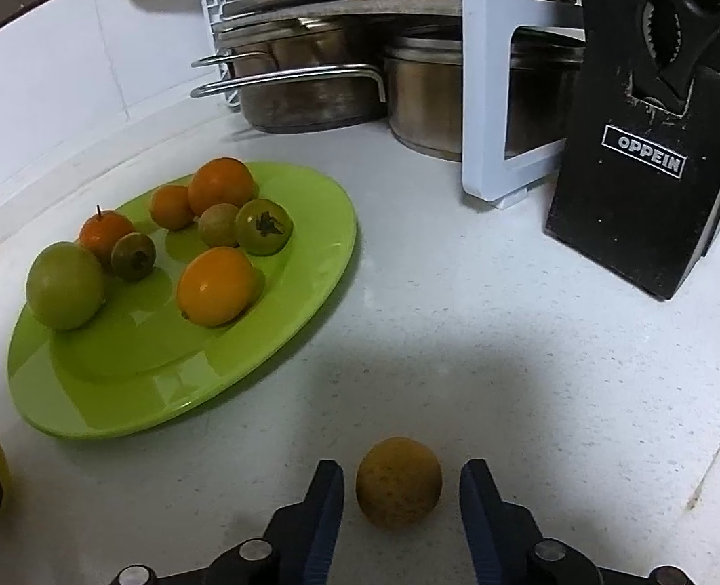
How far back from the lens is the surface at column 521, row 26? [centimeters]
16.7 cm
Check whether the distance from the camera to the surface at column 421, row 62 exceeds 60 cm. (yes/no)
no
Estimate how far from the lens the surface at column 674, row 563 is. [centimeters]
8.5 cm
